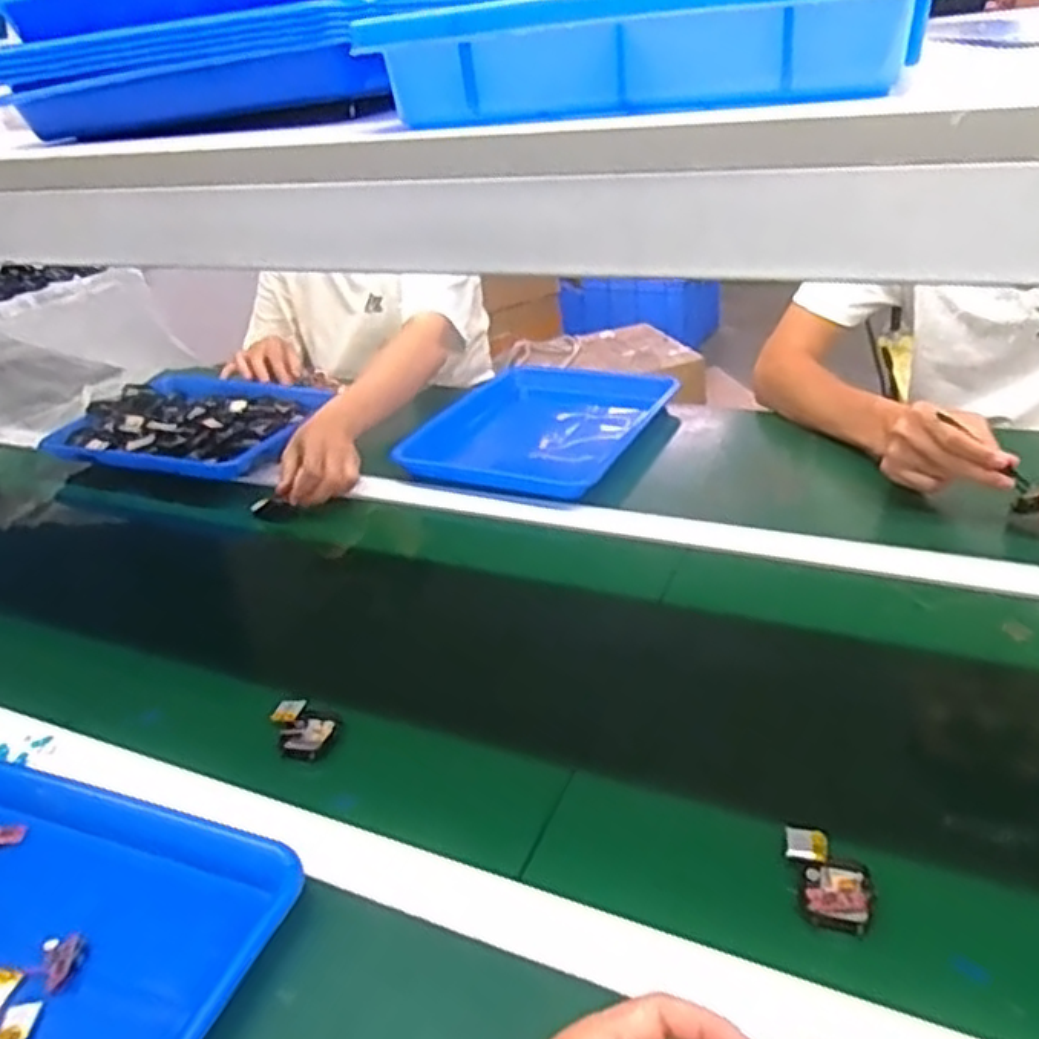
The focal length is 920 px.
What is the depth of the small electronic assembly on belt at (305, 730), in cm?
67.5
